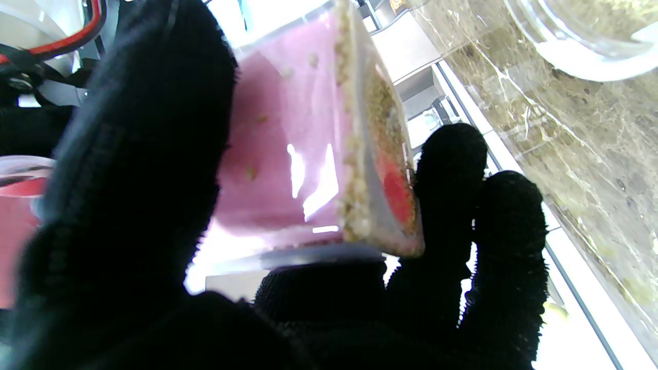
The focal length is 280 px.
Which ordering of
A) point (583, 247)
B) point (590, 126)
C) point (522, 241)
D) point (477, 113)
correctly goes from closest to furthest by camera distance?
point (522, 241) → point (590, 126) → point (583, 247) → point (477, 113)

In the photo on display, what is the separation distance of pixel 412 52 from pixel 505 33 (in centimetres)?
53.5

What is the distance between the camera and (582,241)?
375 millimetres

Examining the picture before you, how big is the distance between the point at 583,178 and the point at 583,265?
24.0 cm

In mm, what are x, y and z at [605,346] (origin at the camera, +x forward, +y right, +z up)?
(414, 411, -238)

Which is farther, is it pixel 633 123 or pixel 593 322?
pixel 593 322

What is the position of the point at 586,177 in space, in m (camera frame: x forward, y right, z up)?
(0.292, 0.267, 0.013)

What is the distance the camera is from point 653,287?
0.882 feet

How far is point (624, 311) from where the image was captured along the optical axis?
0.355 m

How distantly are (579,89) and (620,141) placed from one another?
0.054m

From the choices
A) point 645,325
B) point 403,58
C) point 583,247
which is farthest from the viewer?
point 403,58

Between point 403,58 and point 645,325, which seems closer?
point 645,325

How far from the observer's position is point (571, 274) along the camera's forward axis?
1.529ft

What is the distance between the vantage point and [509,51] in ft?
1.039

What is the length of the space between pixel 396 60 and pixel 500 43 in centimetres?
52.3

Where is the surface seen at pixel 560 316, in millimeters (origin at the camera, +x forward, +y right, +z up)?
(459, 377, -211)

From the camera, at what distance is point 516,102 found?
361 millimetres

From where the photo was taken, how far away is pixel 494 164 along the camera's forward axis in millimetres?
616

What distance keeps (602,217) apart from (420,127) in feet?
1.596

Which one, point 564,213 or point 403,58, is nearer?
point 564,213

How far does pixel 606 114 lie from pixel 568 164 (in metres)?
0.109

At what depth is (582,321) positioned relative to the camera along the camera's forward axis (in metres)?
0.442

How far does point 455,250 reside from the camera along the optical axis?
100 millimetres
